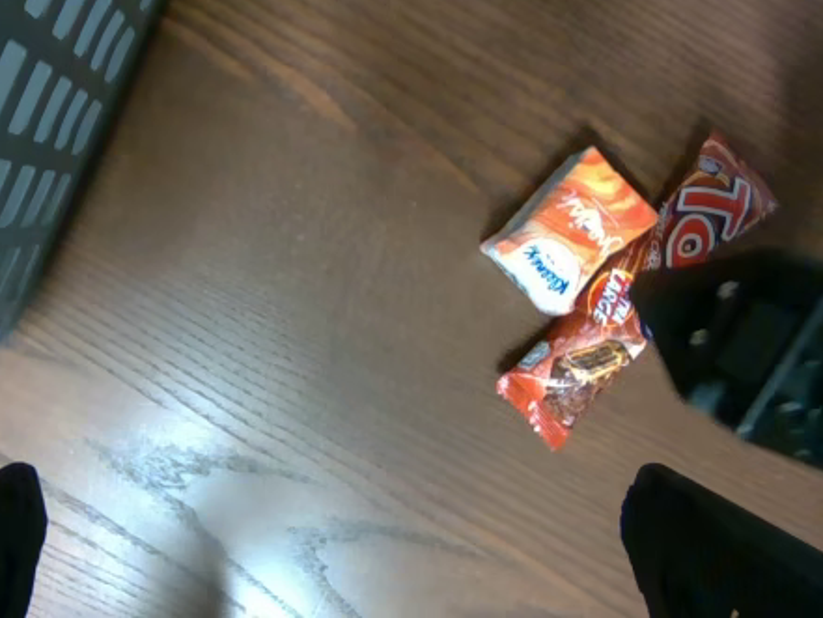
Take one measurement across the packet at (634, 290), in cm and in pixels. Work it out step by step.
True size ≈ 17.0 cm
Edges: (525, 413), (747, 166)
Apparent size = √((747 - 525)² + (413 - 166)²) = 332 px
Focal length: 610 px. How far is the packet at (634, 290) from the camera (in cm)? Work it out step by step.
Depth = focal length · true size / apparent size = 610 · 17.0 / 332 = 31.2 cm
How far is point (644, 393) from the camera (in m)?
0.338
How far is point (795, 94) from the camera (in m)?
0.329
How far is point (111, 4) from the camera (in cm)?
23.8
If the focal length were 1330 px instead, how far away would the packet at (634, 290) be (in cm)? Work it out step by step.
Depth = focal length · true size / apparent size = 1330 · 17.0 / 332 = 68.1 cm
